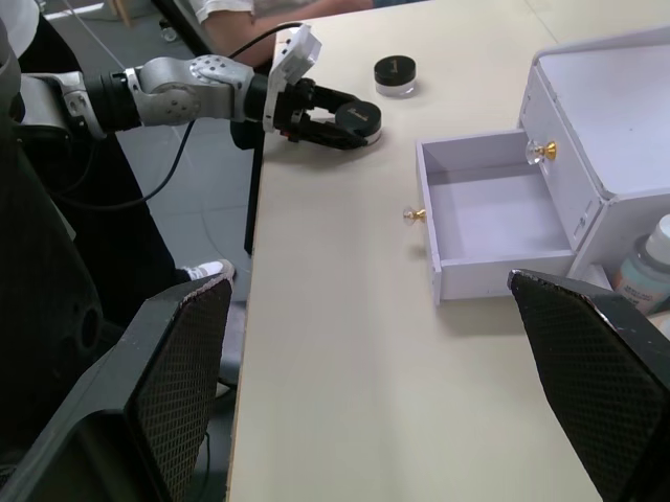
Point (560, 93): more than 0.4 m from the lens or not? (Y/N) N
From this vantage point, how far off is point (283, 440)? 29.6 cm
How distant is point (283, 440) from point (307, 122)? 32.0 cm
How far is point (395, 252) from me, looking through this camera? 38.1 cm
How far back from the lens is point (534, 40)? 57.1 cm
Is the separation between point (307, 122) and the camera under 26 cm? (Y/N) N
